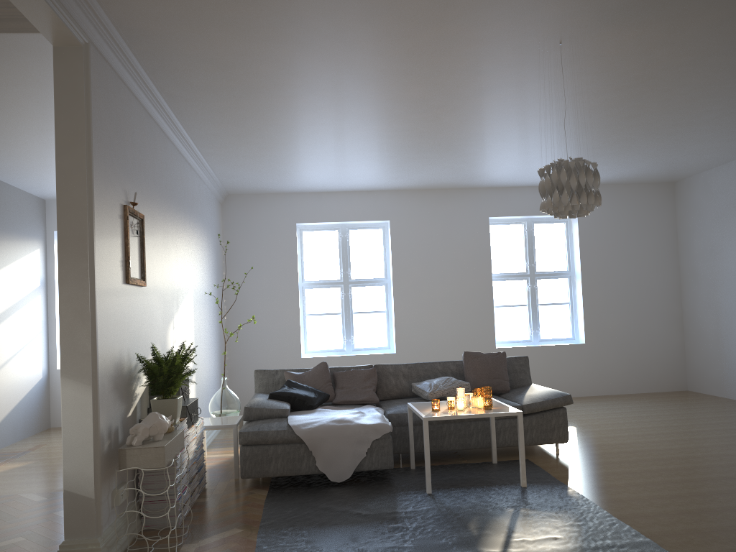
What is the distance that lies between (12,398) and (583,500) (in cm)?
588

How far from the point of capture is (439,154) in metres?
6.48

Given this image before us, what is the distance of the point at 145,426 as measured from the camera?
333 cm

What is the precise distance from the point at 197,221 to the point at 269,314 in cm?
208

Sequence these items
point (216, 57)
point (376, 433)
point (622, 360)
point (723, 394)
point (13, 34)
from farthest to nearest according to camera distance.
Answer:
point (622, 360) → point (723, 394) → point (376, 433) → point (216, 57) → point (13, 34)

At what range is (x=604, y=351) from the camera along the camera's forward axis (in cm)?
840

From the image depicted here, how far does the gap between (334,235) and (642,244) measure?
4.12 m

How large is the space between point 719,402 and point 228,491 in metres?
5.86

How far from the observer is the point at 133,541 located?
3.53 metres

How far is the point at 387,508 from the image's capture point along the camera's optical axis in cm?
392

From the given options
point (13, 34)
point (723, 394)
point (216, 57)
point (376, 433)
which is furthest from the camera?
point (723, 394)

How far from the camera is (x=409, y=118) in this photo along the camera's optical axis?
521 cm

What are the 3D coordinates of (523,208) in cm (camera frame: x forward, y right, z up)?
(840, 205, 102)

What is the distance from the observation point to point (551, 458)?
16.6ft

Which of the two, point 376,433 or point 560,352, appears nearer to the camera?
point 376,433

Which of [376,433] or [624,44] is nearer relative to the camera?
[624,44]

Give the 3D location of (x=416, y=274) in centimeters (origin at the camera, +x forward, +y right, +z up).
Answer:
(823, 63, 15)

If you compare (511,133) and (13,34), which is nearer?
(13,34)

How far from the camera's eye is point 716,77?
459 centimetres

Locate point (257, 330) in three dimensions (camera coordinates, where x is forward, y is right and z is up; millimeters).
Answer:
(8017, -1388, -565)

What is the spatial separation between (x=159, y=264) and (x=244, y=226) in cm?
348

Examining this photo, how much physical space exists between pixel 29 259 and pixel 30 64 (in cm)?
411

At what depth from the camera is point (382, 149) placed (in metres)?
6.18
